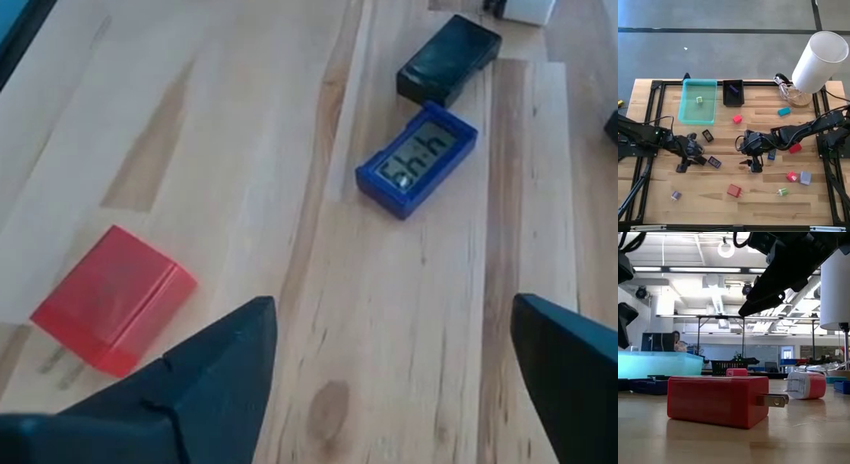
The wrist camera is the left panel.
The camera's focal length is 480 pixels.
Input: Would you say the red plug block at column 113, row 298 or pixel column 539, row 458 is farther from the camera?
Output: I think the red plug block at column 113, row 298.
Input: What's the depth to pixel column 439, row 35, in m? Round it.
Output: Roughly 0.28 metres from the viewpoint.
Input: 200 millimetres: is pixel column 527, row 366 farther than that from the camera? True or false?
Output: False
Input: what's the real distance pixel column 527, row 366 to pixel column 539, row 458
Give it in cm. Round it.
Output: Approximately 13 centimetres.
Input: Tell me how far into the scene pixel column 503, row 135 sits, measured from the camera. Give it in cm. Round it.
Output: Estimated at 26 centimetres.
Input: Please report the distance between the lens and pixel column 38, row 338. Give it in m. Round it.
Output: Maybe 0.25 metres.
